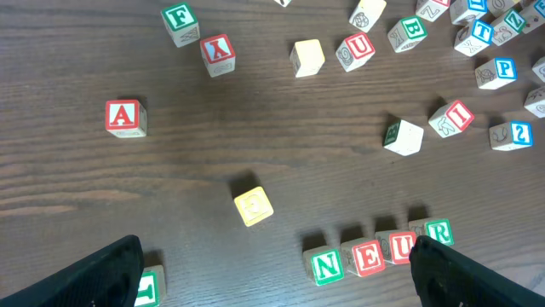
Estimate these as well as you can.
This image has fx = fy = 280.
Query: After trading the spots of the green-lettered cube near column 179, row 16 and the yellow-topped cube near column 307, row 58, which way would the green-lettered cube near column 179, row 16 have moved in the picture, right or left?
Result: right
Query: Which of the image's two halves, left or right, should you print if you want the green-lettered cube near column 179, row 16 in the print?
Result: left
